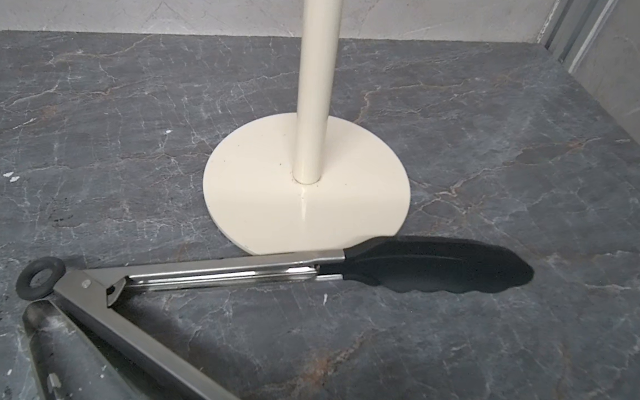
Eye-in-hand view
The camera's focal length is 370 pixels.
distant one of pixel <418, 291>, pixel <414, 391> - Pixel <418, 291>.
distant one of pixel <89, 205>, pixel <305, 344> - Pixel <89, 205>.
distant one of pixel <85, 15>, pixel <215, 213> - Pixel <85, 15>.
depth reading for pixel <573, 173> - 0.285 metres.
